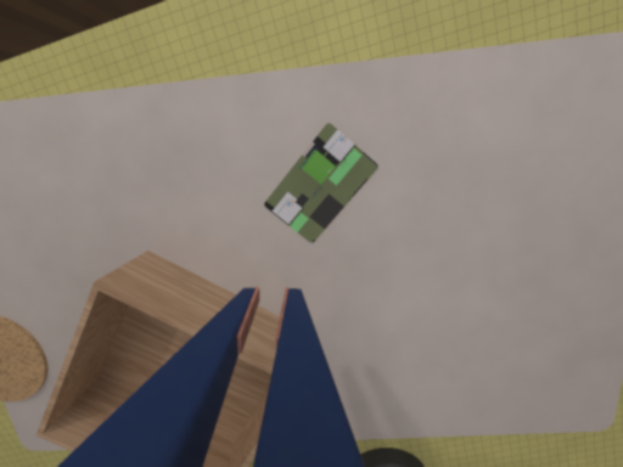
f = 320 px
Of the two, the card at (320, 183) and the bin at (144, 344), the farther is the bin.
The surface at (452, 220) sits 26.3 cm from the camera.
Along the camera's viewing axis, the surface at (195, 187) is 26.5 cm out.
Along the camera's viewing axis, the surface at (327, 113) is 24.5 cm out.
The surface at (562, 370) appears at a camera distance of 29.6 cm.
